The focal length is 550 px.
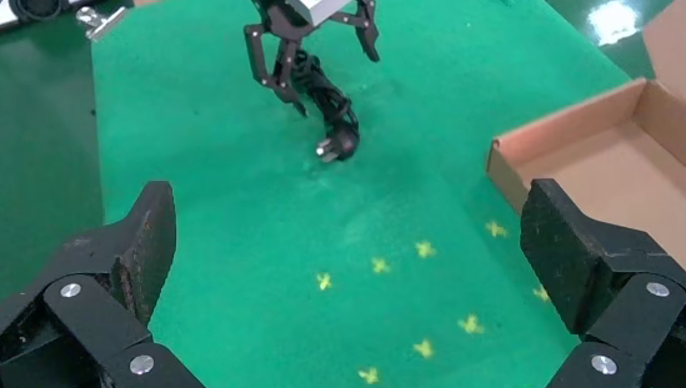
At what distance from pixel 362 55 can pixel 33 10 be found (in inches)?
71.10

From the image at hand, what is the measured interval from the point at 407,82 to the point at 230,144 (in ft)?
0.733

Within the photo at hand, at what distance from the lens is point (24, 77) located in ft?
6.046

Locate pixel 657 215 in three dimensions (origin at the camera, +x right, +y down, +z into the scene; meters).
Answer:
(0.293, 0.019, 0.521)

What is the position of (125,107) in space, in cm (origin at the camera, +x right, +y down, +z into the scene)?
(-25.9, -10.3, 63.2)

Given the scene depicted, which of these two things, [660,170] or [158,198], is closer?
[158,198]

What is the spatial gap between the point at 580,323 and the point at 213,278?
1.341 feet

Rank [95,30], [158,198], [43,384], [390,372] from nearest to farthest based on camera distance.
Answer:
1. [43,384]
2. [158,198]
3. [390,372]
4. [95,30]

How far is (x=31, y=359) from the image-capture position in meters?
0.092

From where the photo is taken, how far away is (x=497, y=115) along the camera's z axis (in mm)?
617

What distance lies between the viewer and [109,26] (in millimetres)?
734

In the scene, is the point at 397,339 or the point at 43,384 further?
the point at 397,339

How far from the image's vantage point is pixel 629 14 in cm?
162.3

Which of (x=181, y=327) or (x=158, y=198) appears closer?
(x=158, y=198)

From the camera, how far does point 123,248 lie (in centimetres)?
11.3

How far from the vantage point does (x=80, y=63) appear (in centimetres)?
189.1

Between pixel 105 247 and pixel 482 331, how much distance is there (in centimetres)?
39.7

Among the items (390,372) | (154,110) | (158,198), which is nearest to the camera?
(158,198)

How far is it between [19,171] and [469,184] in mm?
1505

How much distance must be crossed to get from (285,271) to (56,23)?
2013 mm

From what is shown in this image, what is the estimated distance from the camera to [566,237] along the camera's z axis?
127 mm

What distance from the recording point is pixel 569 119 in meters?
0.549

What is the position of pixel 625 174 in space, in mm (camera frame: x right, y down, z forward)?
(279, -20, 552)
